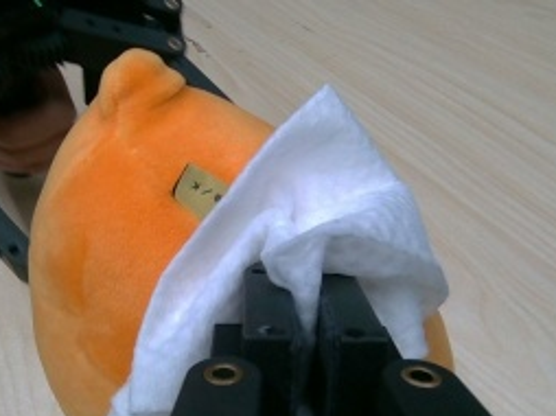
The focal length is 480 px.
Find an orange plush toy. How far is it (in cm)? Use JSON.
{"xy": [112, 226], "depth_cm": 11.0}
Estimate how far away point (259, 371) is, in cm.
7.0
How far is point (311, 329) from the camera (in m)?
0.09
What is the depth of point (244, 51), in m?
0.36
